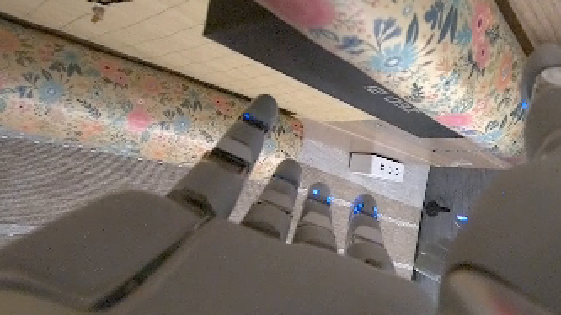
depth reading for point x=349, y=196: 92.5 centimetres
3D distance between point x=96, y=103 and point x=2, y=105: 7.1 centimetres
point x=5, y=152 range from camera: 55.3 centimetres
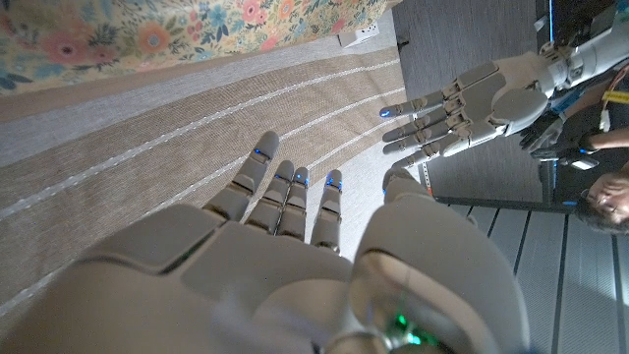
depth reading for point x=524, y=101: 27.4 centimetres
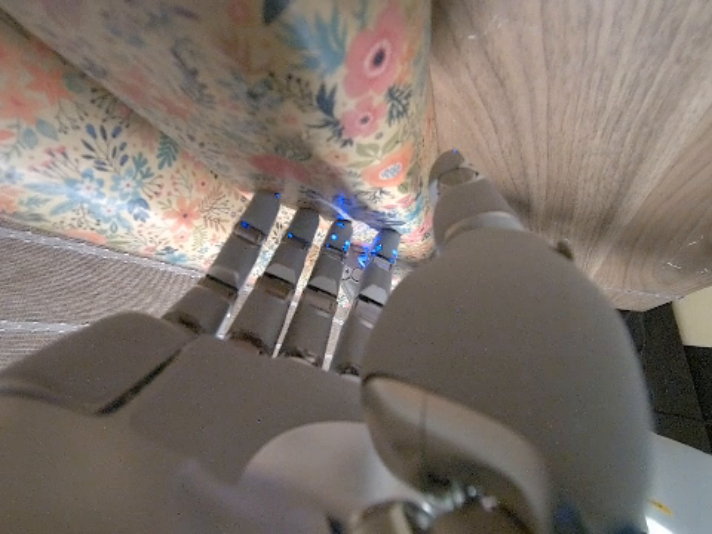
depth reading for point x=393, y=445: 5.2 centimetres
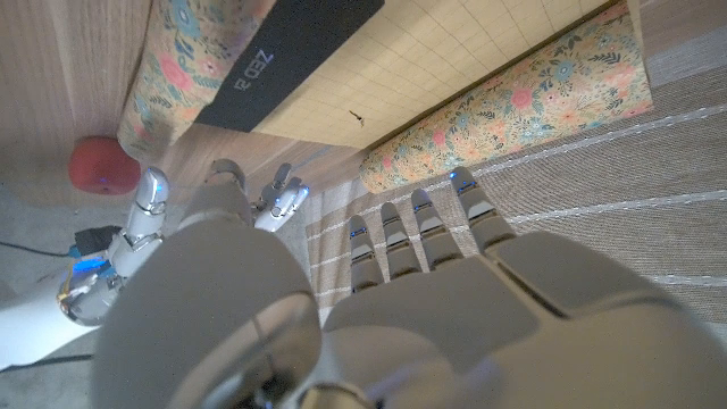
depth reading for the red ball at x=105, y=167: 37.0 centimetres
